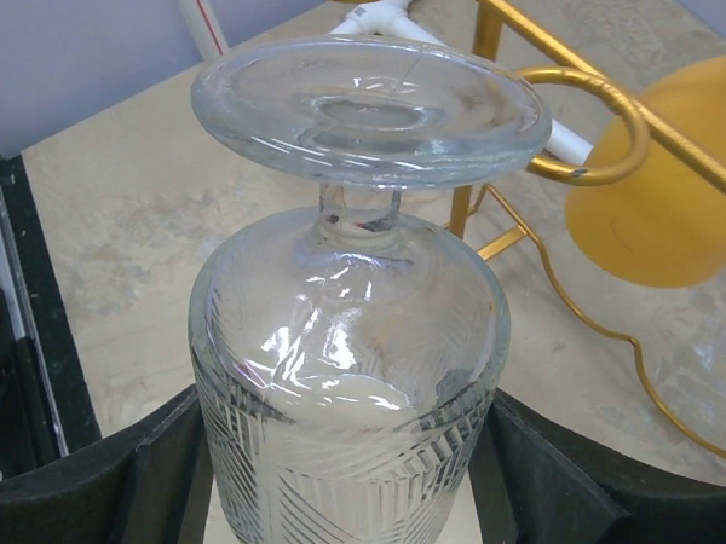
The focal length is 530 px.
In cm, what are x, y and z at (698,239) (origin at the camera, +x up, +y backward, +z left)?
(1.3, -22.2, -14.1)

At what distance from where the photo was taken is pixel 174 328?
0.47 metres

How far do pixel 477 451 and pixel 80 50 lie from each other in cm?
60.8

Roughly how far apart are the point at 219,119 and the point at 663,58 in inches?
23.12

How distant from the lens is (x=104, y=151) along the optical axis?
0.56 m

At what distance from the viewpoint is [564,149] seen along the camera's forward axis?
0.49 m

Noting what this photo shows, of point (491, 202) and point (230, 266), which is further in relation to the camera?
point (491, 202)

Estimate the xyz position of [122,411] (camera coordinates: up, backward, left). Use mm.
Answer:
(-120, -444, 207)

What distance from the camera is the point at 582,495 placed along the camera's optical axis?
68mm

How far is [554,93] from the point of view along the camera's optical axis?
0.53 meters

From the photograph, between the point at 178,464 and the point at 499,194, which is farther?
the point at 499,194

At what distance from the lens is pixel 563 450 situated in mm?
85

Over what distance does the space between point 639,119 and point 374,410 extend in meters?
0.08

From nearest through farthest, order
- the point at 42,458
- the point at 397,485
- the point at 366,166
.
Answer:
the point at 366,166, the point at 397,485, the point at 42,458

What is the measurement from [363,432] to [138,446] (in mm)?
37

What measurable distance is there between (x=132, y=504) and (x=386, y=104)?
2.88 inches

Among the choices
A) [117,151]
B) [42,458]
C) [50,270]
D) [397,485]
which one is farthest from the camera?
[117,151]

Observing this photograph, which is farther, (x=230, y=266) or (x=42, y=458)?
(x=42, y=458)

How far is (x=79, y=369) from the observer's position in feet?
1.54

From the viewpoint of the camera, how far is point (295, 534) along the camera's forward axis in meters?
0.11

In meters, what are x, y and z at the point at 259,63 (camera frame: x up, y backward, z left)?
(0.037, -0.094, 0.019)

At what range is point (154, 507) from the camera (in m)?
0.08

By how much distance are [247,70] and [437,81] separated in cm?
3.4
